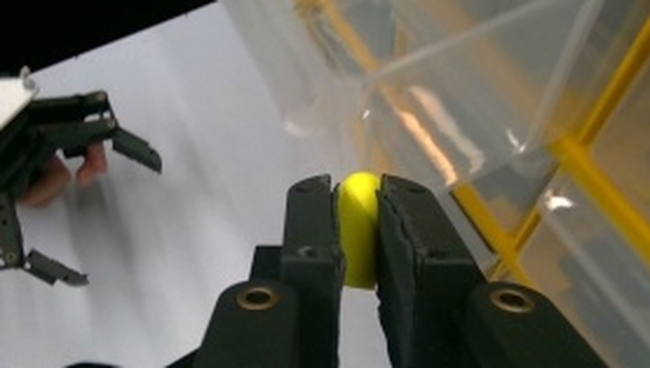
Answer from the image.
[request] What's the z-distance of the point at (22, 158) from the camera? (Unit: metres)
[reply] The camera is 0.328 m from the point at (22, 158).
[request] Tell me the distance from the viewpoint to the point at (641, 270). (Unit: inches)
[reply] Estimated at 7.1 in.
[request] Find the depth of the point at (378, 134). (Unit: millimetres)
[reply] 132 mm, roughly.
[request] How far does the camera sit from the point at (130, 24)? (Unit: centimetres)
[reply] I'd estimate 117.9 cm.
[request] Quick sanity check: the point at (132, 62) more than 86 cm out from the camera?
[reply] no
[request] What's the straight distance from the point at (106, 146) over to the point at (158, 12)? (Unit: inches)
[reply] Looks like 33.1 in.
